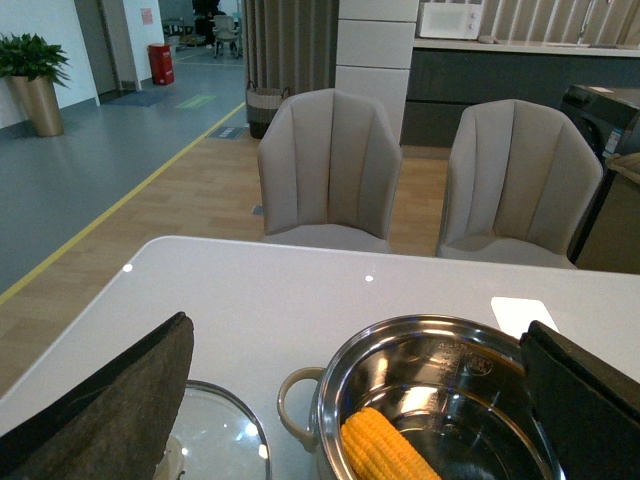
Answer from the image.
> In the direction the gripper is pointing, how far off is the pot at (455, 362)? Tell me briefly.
The pot at (455, 362): 8.5 in.
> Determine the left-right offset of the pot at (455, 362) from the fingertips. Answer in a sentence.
I'd say 5.2 in right.
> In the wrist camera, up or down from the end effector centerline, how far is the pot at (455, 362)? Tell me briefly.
Estimate: 9.4 in down.
